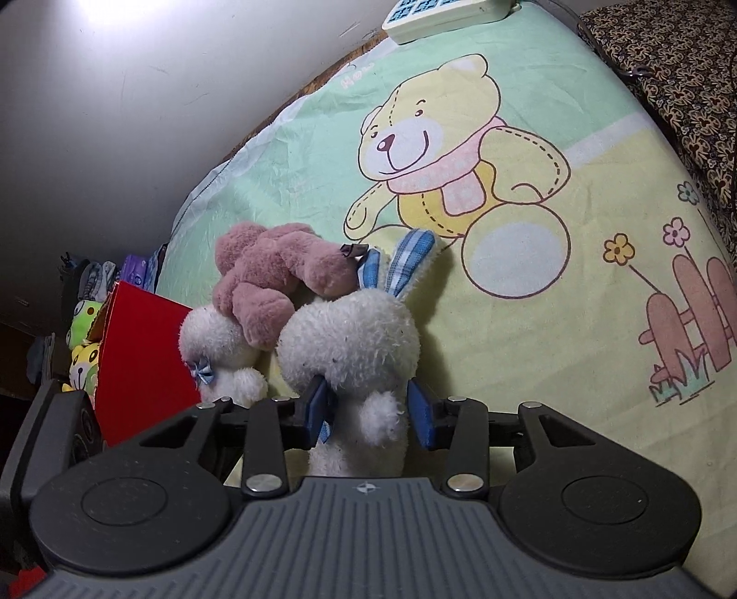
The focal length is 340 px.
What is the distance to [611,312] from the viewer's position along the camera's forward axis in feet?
0.456

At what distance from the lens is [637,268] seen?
0.442 feet

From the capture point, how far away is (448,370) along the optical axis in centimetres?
18.8

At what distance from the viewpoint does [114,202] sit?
27.75 inches

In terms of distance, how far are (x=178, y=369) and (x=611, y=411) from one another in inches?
14.83

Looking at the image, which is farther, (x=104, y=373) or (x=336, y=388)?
(x=104, y=373)

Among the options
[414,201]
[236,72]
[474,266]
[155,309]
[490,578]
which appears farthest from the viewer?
[236,72]

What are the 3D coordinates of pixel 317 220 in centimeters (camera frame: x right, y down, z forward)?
(-4.8, -7.4, 31.7)

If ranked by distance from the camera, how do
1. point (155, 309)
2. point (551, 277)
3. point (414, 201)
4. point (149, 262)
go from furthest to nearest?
point (149, 262) > point (155, 309) > point (414, 201) > point (551, 277)

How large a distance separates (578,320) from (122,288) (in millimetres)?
394

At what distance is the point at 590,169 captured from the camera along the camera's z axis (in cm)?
16.5

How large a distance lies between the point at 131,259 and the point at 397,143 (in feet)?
2.659

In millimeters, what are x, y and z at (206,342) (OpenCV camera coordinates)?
(-131, 35, 255)

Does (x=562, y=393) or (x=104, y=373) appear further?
(x=104, y=373)

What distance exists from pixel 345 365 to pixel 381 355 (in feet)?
0.046

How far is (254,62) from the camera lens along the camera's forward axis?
451 mm

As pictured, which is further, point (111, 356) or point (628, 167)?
point (111, 356)

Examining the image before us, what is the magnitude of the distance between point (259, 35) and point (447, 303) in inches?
20.33

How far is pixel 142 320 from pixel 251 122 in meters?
0.440

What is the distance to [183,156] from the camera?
61.8 cm

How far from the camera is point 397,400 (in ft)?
0.430

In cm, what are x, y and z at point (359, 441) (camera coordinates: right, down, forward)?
(-0.3, 5.6, 12.8)

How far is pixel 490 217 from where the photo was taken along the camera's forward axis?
20.2 centimetres
